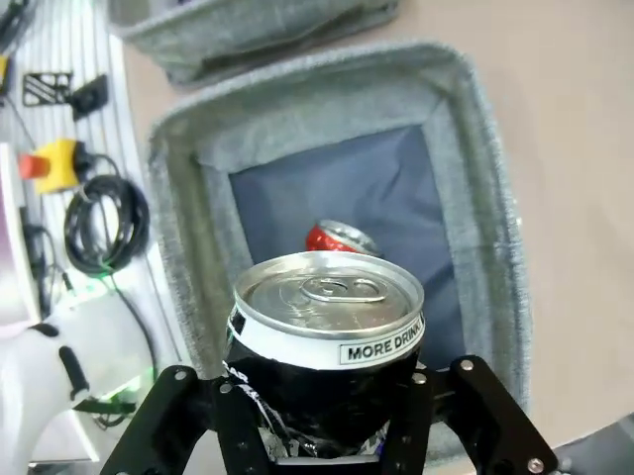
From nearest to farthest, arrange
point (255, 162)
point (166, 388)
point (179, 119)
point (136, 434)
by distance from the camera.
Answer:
point (136, 434), point (166, 388), point (179, 119), point (255, 162)

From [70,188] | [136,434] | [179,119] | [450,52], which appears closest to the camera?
[136,434]

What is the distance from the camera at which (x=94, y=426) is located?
0.514 m

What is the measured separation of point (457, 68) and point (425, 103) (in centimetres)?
5.8

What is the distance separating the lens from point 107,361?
407mm

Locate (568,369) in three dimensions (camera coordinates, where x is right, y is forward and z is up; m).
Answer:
(0.240, 0.271, -0.117)

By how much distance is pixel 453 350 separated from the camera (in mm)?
279

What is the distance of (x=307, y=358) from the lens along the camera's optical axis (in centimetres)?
9.6

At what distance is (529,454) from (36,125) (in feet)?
2.510

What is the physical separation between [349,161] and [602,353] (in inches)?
12.13

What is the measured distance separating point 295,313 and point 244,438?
1.63 inches

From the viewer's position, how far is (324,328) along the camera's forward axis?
0.334 feet

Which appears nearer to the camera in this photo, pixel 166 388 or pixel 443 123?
pixel 166 388

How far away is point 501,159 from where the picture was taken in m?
0.187

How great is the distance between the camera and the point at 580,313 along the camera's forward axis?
0.865 feet

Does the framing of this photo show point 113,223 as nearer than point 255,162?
No

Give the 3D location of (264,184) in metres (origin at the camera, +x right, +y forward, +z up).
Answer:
(-0.044, 0.288, 0.051)

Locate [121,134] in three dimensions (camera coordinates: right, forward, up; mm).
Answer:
(-294, 466, 170)

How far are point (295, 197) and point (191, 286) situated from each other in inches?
4.25

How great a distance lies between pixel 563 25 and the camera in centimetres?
23.3

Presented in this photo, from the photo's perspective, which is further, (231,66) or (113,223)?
(113,223)

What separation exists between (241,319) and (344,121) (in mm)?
202

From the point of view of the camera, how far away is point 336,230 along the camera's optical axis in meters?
0.244
